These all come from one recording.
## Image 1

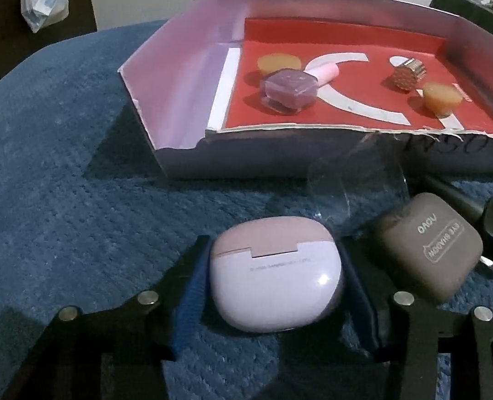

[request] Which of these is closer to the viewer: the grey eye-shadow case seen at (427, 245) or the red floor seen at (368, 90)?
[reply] The grey eye-shadow case
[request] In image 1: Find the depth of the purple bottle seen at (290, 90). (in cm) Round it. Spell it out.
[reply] Eighteen centimetres
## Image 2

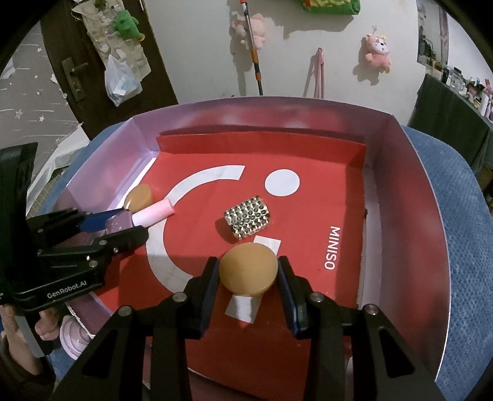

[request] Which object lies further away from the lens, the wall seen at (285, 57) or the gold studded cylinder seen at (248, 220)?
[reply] The wall
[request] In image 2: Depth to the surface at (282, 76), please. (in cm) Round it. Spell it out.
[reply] Ninety-seven centimetres
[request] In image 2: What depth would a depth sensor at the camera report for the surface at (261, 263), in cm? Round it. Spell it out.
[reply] Eleven centimetres
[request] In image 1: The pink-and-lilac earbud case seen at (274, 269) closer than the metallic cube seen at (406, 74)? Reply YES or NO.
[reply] YES
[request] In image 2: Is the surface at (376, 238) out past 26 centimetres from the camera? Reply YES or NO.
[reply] NO
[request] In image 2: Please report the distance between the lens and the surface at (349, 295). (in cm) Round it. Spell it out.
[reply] Eleven centimetres
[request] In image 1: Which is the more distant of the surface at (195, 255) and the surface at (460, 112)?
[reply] The surface at (460, 112)
